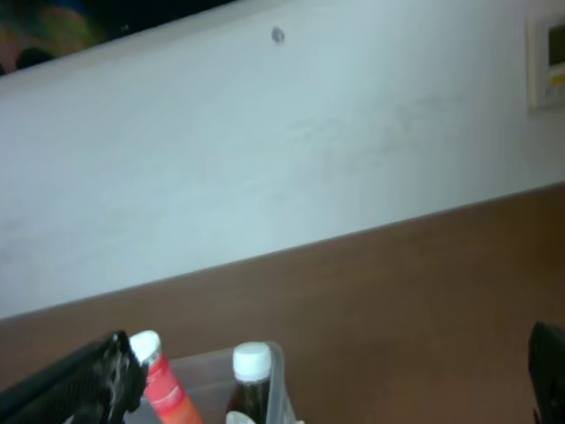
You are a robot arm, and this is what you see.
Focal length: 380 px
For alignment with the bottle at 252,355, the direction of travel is left.
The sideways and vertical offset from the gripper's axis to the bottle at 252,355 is 51 millimeters to the left and 158 millimeters down.
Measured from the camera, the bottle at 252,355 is 301 millimeters away.
